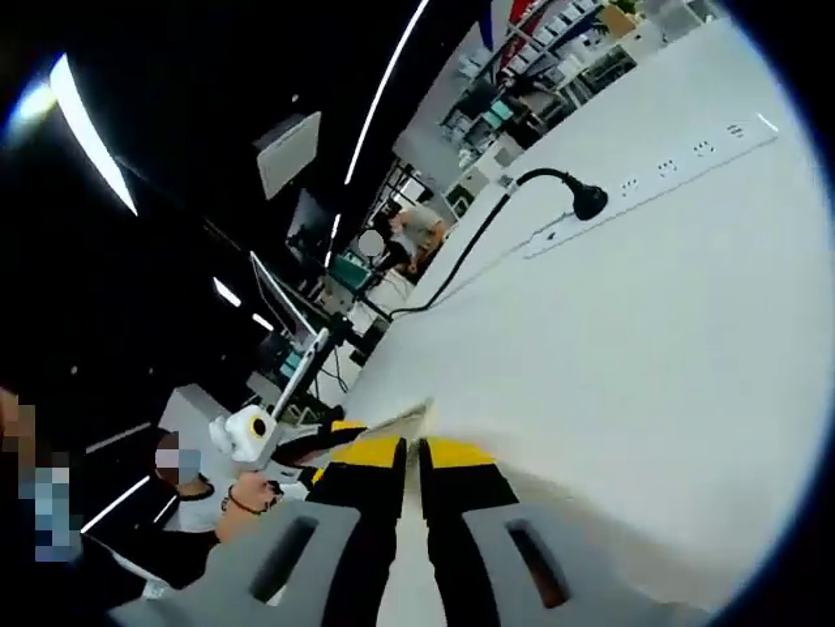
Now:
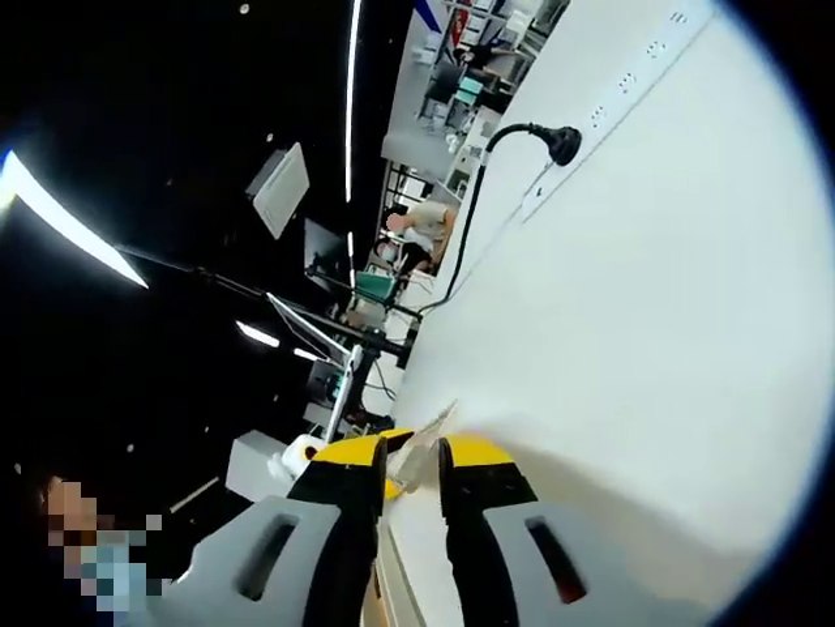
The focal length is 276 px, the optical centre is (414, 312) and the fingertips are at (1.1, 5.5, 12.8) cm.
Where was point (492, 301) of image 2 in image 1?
[479, 322]
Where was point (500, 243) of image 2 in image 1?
[497, 270]
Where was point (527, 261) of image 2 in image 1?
[525, 296]
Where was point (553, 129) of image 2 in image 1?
[585, 185]
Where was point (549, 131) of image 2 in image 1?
[581, 185]
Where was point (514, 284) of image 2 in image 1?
[506, 313]
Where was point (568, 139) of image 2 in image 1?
[596, 198]
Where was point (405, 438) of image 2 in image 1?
[357, 432]
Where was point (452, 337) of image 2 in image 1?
[426, 345]
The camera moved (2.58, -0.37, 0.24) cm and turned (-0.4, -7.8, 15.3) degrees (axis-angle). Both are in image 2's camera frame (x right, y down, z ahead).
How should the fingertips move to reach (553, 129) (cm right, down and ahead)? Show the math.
In image 1: (585, 185)
Lens distortion: too large to triangulate
Depth ~ 16.5 cm
Right of the camera ~ 11.2 cm
Down from the camera ~ -14.7 cm
Offset = (right, down, depth) - fingertips = (11.2, -14.7, 16.5) - (1.1, 5.5, 12.8) = (10.1, -20.2, 3.7) cm
Would the fingertips close on that exact spot? no
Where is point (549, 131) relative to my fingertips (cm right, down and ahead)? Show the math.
In image 1: (581, 185)
Lens distortion: noticeable, but triangulation still works here
With the camera's turn undone = (581, 185) rotated by (0.4, 7.8, -15.3) degrees = (592, 123)
Parallax in x = 592 - 549 = 43 px
Pixels from centre = 592 - 414 = 178 px
Depth = (focal length * move right - pixels from centre * move ahead) / parallax = (276 * 2.58 - 178 * 0.24) / 43 = (712.08 - 42.72) / 43 = 669.36 / 43 = 15.6 cm
Right of the camera ~ 10.2 cm
Down from the camera ~ -13.7 cm
Offset = (right, down, depth) - fingertips = (10.2, -13.7, 15.6) - (1.1, 5.5, 12.8) = (9.1, -19.2, 2.8) cm
Would the fingertips close on that exact spot? no
